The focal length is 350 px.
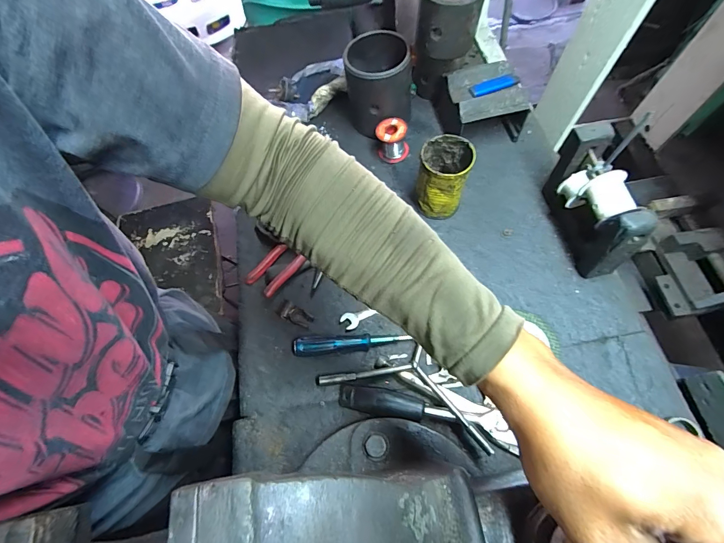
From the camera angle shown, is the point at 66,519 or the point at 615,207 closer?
the point at 66,519

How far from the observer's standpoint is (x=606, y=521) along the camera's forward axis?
161 mm

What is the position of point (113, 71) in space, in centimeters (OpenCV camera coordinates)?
(-12.2, -9.8, 17.2)

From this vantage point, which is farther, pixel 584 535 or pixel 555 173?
pixel 555 173

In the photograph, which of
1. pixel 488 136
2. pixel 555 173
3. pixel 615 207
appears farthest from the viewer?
pixel 488 136

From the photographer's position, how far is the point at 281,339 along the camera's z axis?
1.687 ft

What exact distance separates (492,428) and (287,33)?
972 millimetres

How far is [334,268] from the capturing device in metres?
0.252

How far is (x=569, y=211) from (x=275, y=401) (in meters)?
0.506

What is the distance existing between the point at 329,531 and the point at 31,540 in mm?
163

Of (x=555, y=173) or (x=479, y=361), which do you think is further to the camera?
(x=555, y=173)

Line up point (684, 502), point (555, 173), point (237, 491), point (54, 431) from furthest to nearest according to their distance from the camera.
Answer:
1. point (555, 173)
2. point (54, 431)
3. point (237, 491)
4. point (684, 502)

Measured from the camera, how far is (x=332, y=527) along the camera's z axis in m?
0.208

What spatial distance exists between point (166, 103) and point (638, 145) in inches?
44.91

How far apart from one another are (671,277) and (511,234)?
1.211 feet

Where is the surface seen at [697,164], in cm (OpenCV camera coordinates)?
(165.9, -52.9, 173.4)

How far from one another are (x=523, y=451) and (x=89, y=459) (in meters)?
0.351

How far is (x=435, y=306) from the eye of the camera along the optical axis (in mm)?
218

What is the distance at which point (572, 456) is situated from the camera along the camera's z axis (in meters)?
0.172

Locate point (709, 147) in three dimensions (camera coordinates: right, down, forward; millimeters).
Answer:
(1636, -583, 1650)

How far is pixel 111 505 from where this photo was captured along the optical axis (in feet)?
1.285

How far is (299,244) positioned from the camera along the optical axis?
26.4 centimetres

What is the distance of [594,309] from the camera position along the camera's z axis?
1.667ft
